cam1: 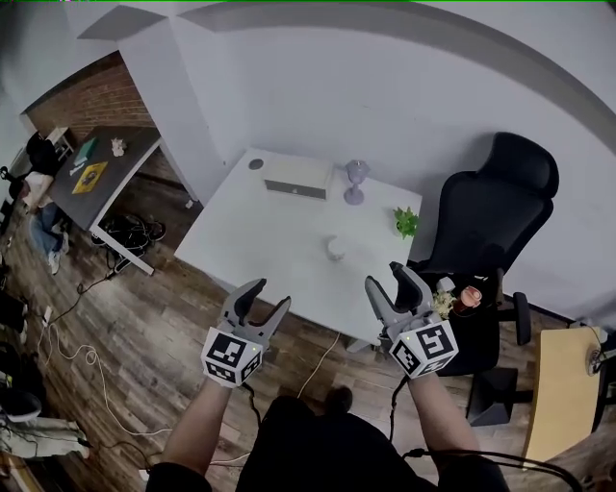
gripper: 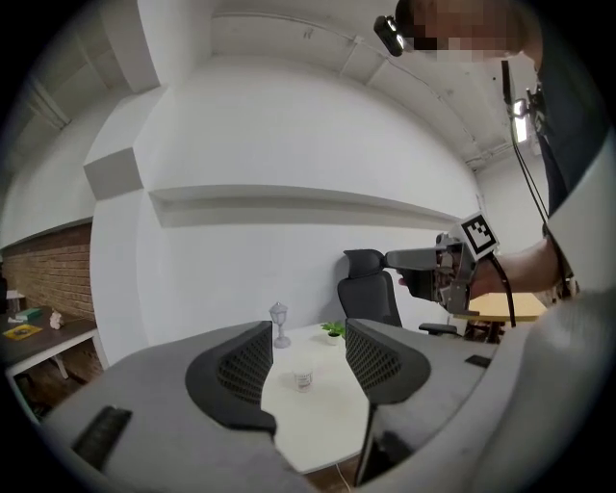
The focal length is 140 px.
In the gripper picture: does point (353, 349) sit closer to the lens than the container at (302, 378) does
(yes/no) Yes
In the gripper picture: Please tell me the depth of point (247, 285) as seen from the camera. Around 73.1 centimeters
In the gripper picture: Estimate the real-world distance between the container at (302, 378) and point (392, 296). Around 84.5 centimeters
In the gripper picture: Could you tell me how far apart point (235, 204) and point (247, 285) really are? Around 46.0 centimeters
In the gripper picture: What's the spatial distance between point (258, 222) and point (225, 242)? Around 21.3 centimeters
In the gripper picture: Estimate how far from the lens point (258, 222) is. Around 79.5 centimeters
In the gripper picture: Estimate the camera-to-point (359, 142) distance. Around 91.6 centimeters
